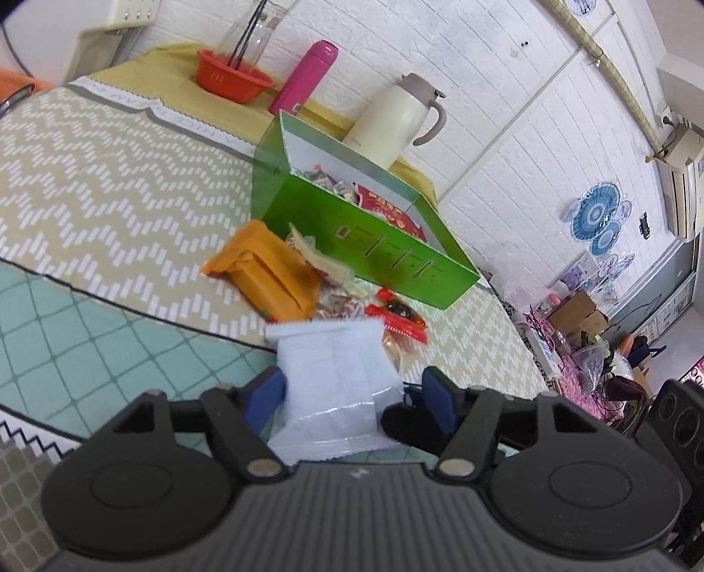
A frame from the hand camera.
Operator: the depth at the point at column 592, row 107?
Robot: Maybe 0.776 m.
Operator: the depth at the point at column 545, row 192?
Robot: Maybe 1.011 m.
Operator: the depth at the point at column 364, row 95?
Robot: Maybe 0.695 m.
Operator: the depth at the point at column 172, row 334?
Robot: Maybe 0.165 m.
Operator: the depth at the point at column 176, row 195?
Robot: Maybe 0.241 m.
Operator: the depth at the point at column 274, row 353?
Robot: Maybe 0.207 m.
